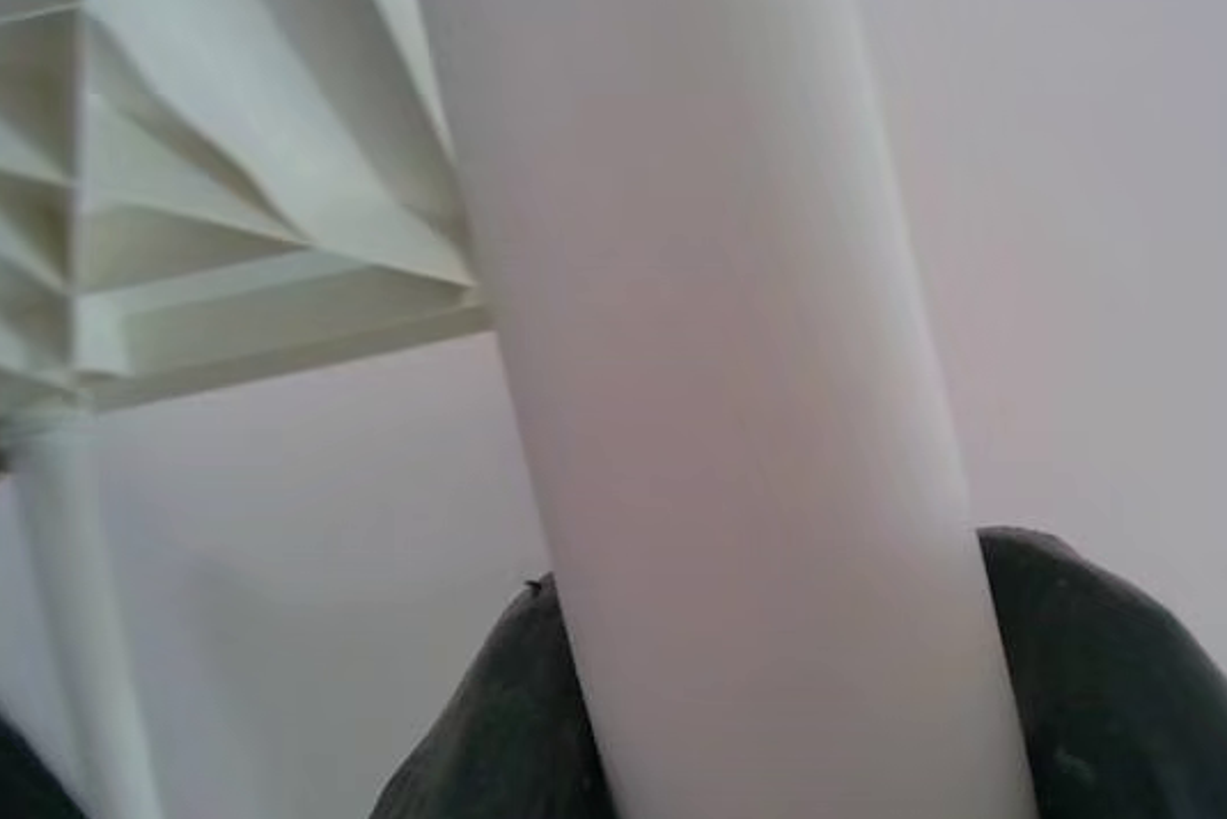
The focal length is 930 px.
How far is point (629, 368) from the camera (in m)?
0.07
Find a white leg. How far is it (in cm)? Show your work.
Position in the image: (689, 228)
Opposite edges: (551, 541), (955, 447)
Size in the image = sqrt((955 - 551)^2 + (541 - 447)^2) = 415 px
Physical size: about 3.3 cm
Distance = focal length * physical size / size in the image = 930 * 3.3 / 415 = 7.4 cm
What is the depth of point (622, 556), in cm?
6.9
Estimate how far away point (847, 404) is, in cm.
6.8
